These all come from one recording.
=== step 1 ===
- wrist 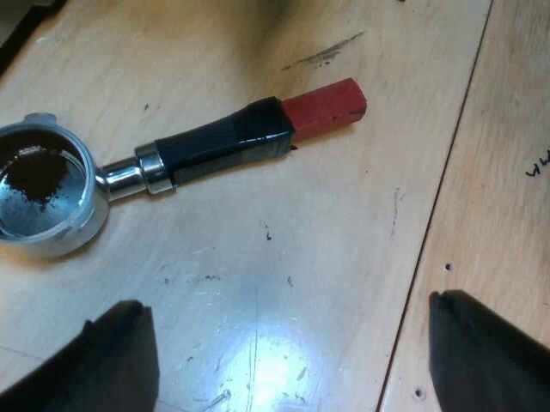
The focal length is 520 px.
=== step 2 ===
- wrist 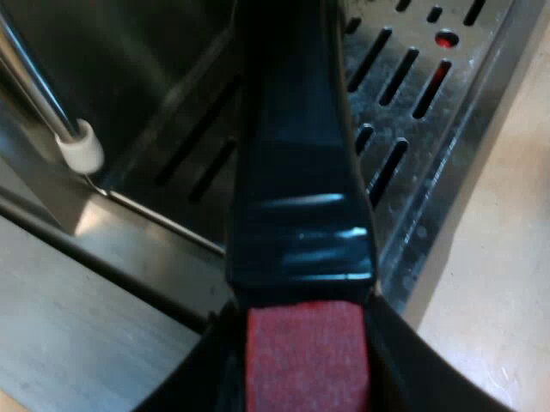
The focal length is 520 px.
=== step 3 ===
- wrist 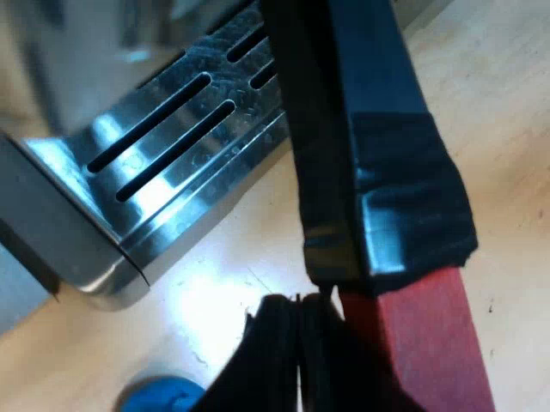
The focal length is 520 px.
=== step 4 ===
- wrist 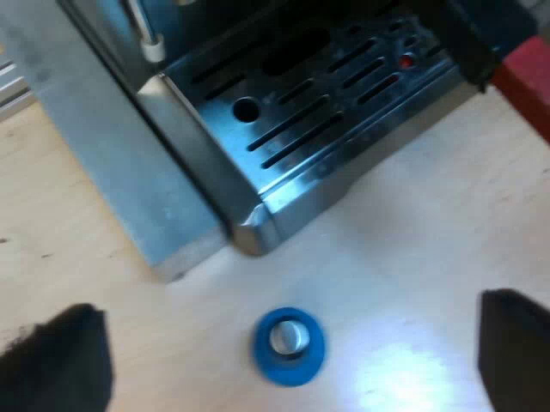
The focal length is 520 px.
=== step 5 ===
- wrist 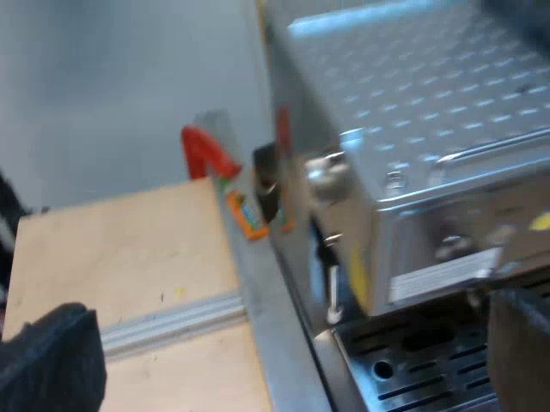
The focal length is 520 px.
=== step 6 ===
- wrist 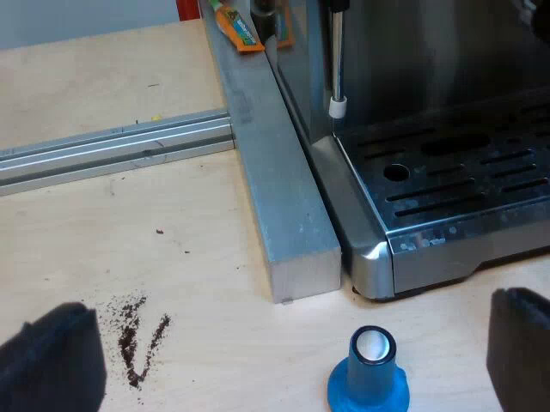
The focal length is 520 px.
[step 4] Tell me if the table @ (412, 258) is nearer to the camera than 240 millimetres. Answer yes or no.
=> No
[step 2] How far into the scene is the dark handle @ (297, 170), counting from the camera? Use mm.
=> Roughly 97 millimetres
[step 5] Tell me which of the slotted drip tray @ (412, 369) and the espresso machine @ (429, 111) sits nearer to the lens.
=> The espresso machine
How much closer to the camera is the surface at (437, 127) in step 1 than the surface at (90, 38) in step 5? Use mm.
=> 557 millimetres
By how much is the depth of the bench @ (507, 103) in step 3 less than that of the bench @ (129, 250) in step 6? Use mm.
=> 68 millimetres
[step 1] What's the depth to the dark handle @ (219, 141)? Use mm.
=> Roughly 274 millimetres
